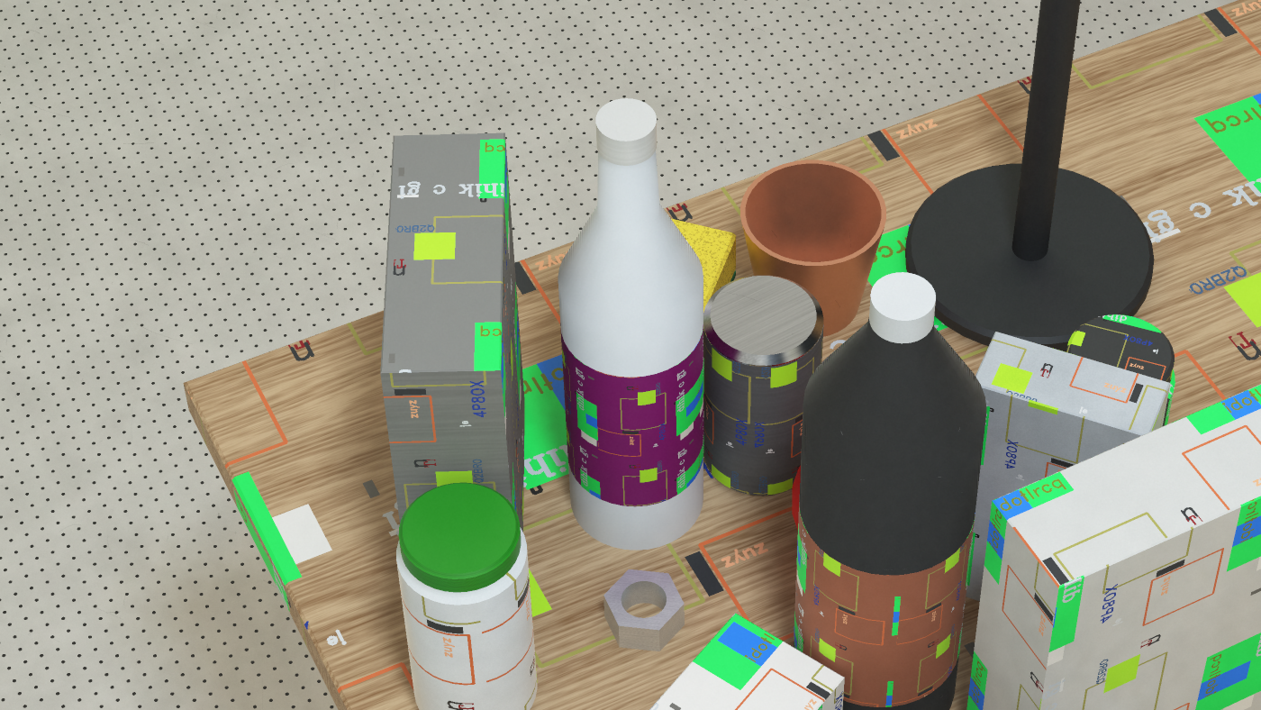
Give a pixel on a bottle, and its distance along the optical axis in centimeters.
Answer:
(889,505), 139.3 centimeters

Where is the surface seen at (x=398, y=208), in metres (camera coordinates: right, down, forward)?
(-0.120, -0.076, 1.510)

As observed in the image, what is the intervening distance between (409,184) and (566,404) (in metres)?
0.155

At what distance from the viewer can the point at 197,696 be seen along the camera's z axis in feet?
7.884

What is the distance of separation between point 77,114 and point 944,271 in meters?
1.328

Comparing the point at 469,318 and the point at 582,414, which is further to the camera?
the point at 582,414

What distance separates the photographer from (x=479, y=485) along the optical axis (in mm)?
1489

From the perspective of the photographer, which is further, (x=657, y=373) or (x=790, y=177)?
(x=790, y=177)

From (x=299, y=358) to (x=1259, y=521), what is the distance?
604 mm

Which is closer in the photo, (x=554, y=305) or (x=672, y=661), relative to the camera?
(x=672, y=661)

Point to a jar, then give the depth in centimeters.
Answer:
(467,600), 146.3 centimeters

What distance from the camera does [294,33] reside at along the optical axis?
2.922m

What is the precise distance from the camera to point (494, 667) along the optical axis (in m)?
1.511

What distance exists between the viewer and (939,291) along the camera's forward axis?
1.746 meters

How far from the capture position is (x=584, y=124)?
111.40 inches

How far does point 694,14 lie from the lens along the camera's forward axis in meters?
2.929

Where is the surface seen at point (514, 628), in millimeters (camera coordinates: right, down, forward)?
(-59, 140, 1500)

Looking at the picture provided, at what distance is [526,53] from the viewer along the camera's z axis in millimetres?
2896

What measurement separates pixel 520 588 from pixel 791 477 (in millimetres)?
231
